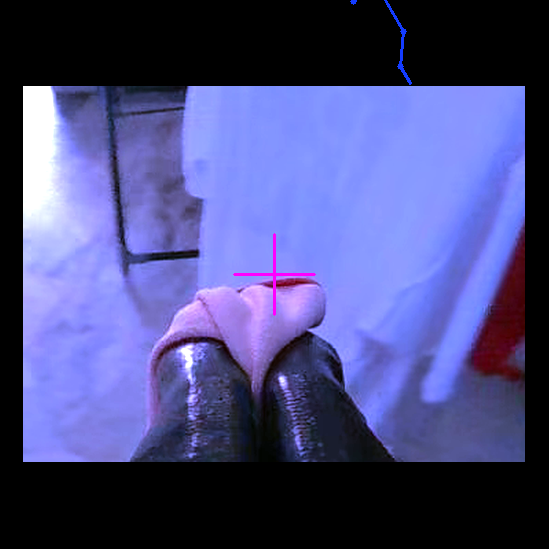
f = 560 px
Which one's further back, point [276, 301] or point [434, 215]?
point [434, 215]
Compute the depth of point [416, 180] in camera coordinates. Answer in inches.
19.4
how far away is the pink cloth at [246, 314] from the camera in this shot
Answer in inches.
3.2
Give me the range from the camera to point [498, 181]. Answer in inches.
17.4
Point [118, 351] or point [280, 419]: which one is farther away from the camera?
point [118, 351]
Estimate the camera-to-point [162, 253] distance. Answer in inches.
39.7
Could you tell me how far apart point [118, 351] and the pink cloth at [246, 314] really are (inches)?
33.4
